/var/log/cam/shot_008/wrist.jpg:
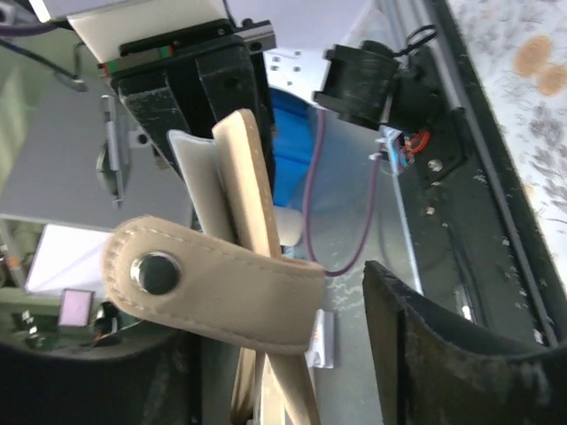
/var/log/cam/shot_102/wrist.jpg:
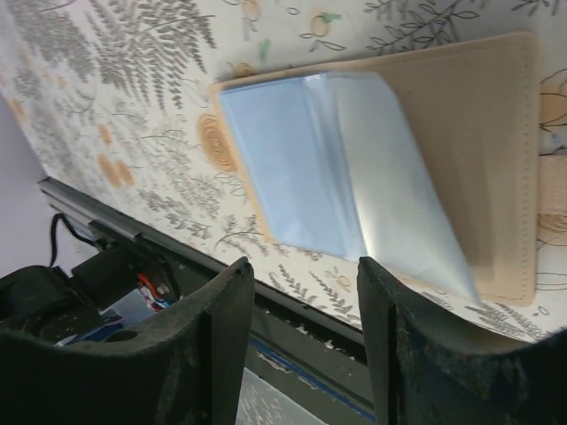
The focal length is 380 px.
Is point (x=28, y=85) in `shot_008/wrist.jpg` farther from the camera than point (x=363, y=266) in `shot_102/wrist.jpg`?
yes

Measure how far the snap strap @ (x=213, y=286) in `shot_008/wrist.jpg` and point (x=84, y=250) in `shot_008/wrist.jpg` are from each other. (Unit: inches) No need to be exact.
130 inches

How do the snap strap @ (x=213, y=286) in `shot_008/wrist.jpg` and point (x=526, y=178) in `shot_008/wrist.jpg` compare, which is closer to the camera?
the snap strap @ (x=213, y=286) in `shot_008/wrist.jpg`

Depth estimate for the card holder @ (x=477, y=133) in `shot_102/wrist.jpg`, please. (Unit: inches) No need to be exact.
5 inches

